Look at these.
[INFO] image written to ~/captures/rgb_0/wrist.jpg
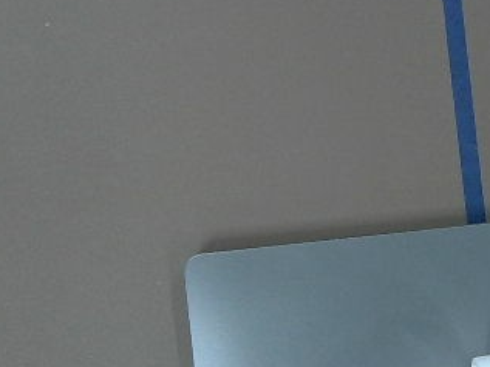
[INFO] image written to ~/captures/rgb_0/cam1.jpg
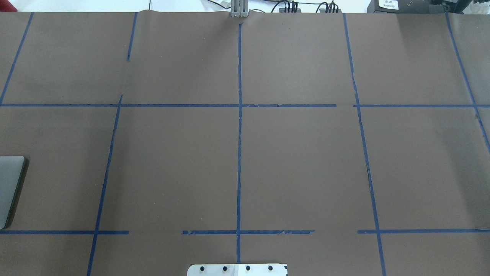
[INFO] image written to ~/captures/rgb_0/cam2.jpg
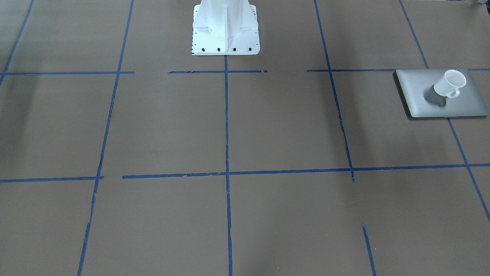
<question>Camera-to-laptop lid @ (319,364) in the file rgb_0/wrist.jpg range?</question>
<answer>About 377 mm</answer>
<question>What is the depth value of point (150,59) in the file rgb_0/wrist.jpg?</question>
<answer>About 396 mm</answer>
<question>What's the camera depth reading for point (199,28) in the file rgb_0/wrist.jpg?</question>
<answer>About 391 mm</answer>
